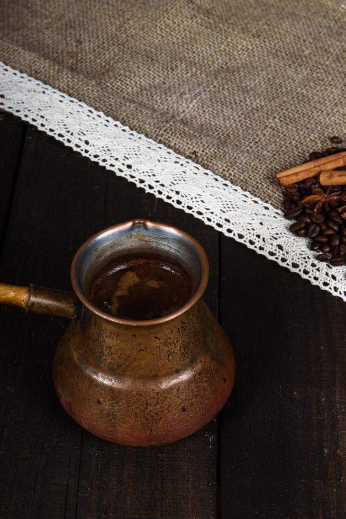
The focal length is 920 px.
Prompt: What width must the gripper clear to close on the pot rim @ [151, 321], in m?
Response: 0.065 m

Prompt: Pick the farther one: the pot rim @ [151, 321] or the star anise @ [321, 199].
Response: The star anise

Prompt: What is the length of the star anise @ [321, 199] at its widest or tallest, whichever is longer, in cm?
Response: 2.6 cm

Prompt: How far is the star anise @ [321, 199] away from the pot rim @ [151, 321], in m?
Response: 0.219 m

